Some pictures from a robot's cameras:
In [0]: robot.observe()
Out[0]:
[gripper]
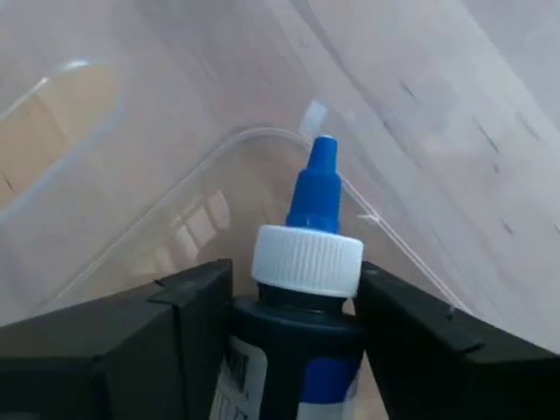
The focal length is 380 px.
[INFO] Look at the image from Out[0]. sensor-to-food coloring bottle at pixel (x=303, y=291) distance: 0.086 m
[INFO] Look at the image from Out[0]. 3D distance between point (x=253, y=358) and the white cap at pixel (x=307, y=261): 0.024 m
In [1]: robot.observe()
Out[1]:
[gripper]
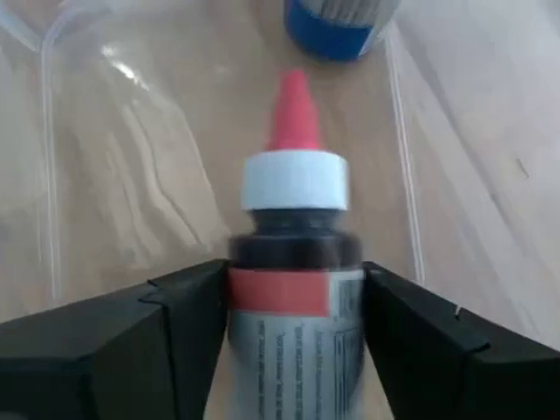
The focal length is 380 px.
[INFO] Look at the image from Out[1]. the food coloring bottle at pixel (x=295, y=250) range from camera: 0.086 m
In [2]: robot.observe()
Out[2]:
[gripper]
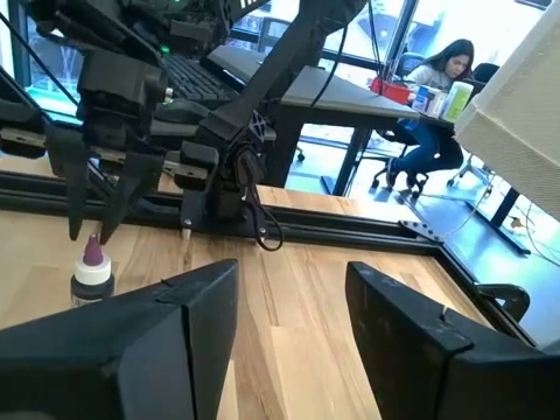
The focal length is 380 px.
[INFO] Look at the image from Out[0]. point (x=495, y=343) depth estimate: 0.063 m
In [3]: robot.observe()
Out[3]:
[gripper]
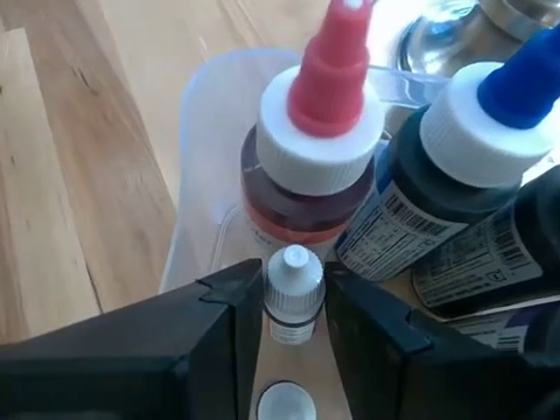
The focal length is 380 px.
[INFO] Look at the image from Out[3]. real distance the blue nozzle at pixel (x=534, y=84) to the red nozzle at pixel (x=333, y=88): 0.039 m
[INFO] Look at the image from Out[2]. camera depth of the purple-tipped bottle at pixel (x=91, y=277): 0.293 m
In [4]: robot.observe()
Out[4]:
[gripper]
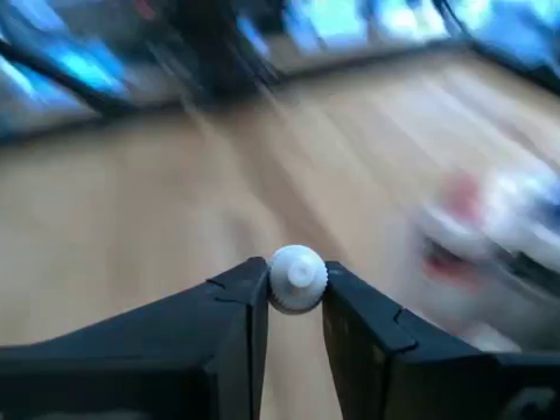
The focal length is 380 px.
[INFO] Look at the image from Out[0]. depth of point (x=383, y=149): 0.122 m
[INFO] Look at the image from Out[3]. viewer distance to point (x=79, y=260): 0.157 m
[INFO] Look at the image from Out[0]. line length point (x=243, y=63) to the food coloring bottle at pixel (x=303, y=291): 0.075 m
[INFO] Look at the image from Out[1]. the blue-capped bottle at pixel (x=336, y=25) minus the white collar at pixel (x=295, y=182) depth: 0.020 m
